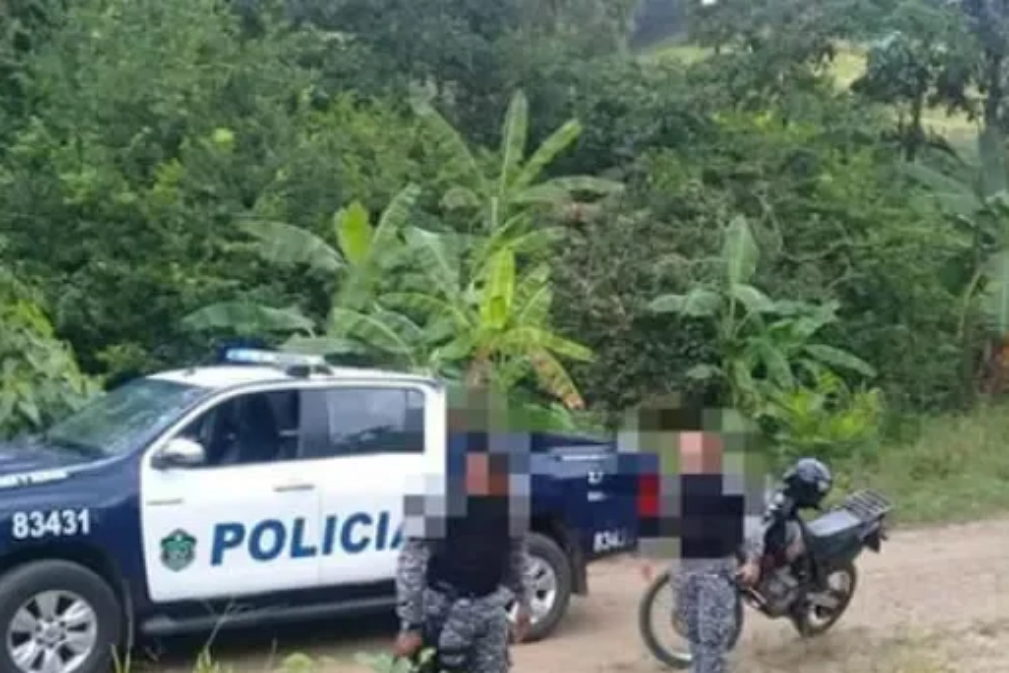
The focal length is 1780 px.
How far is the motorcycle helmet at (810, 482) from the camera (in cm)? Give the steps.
Edges: (807, 457), (807, 508)
Real size ≈ 22.9 cm
Size in pixels = 508 - 457 = 51 px
Distance from the camera = focal length · real size / size in pixels = 1780 · 22.9 / 51 = 799.3 cm
